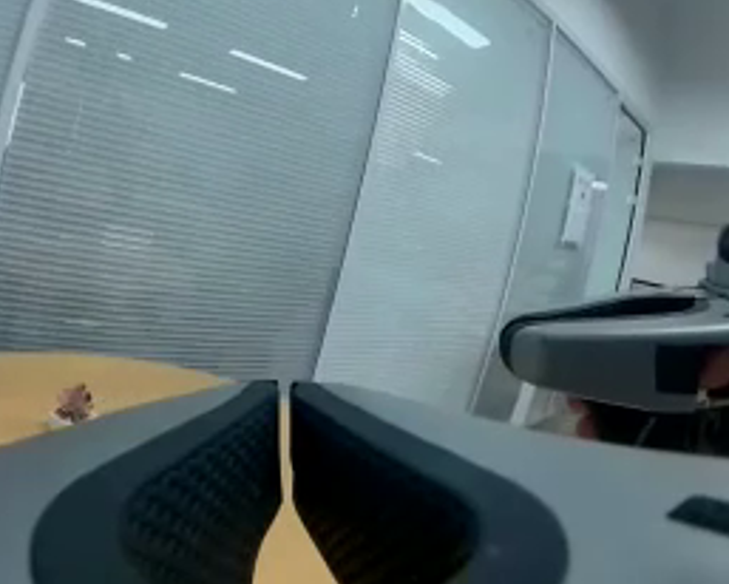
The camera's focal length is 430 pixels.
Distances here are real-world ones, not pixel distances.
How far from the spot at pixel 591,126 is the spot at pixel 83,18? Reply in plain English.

I'd say 2.88 meters.

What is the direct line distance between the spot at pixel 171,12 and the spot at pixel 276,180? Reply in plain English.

Estimated: 0.59 meters.

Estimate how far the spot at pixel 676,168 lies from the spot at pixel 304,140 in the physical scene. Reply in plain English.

Just about 3.91 meters.

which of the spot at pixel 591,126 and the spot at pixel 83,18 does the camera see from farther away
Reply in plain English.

The more distant is the spot at pixel 591,126.

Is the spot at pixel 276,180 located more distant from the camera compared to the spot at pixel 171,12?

yes

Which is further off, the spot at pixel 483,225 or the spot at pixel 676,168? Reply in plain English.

The spot at pixel 676,168 is further.

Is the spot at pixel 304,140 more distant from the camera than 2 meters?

no

